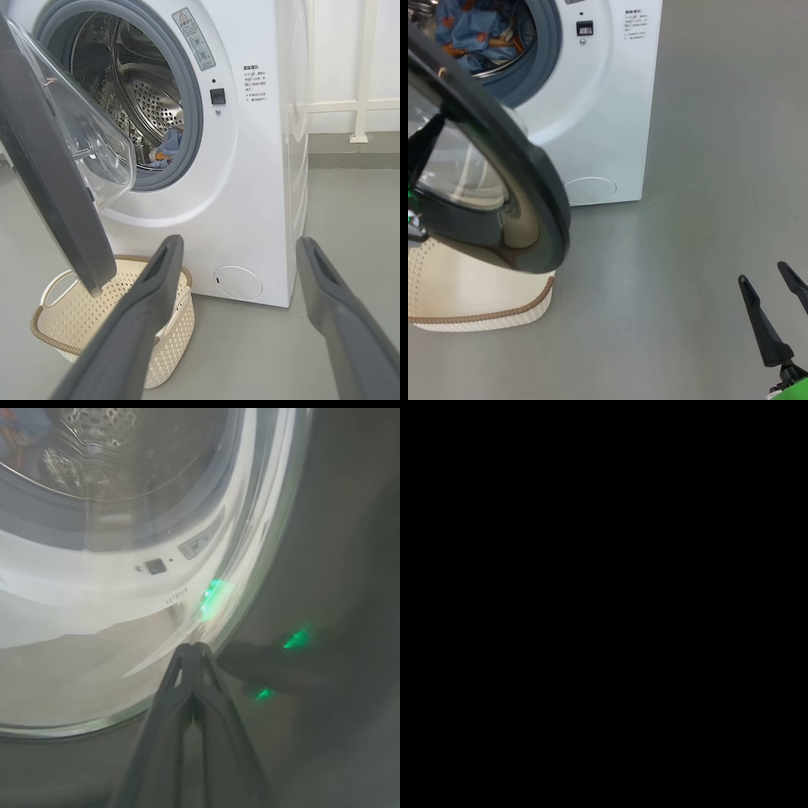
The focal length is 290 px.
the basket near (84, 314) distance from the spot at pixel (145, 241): 0.213 m.
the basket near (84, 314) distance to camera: 0.645 m.
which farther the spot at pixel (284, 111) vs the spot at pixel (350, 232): The spot at pixel (350, 232).
